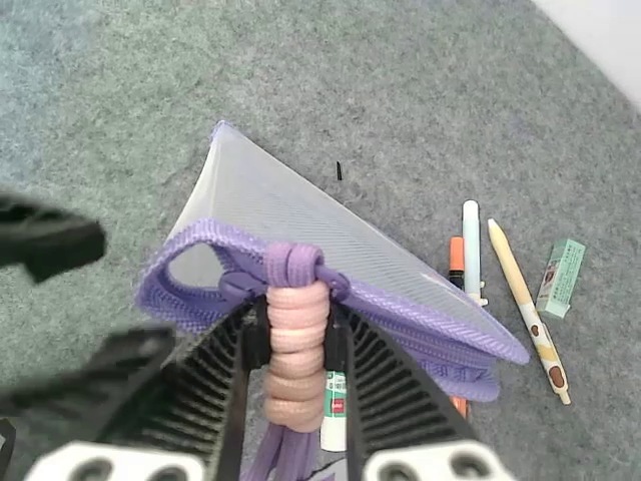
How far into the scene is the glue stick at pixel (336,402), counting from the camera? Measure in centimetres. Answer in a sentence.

The distance from the camera to the glue stick at pixel (336,402) is 30.5 cm.

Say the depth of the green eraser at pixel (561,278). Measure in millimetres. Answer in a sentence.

From the lens, the green eraser at pixel (561,278) is about 334 mm away.

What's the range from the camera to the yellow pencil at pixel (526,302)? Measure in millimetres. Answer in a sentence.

In this image, the depth of the yellow pencil at pixel (526,302) is roughly 333 mm.

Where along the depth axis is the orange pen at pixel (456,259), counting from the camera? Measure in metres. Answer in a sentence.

Measured from the camera, the orange pen at pixel (456,259) is 0.332 m away.

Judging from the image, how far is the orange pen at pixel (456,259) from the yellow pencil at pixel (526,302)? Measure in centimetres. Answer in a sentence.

The orange pen at pixel (456,259) and the yellow pencil at pixel (526,302) are 6.0 cm apart.

